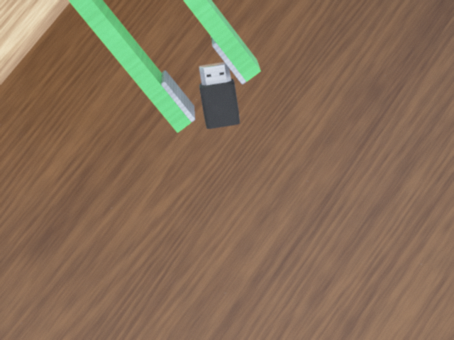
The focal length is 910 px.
Measured from the camera, the closer of the plug at pixel (x=218, y=96) and point (x=421, y=316) is the plug at pixel (x=218, y=96).
The camera sees point (x=131, y=66) at a depth of 0.416 meters.
The z-distance from the camera to point (x=6, y=320) is 1.343 meters.
Point (x=129, y=186) is farther from the camera than point (x=157, y=87) by 0.974 meters.
In the real scene, the plug at pixel (x=218, y=96) and point (x=157, y=87) are separated by 0.030 meters, point to point.
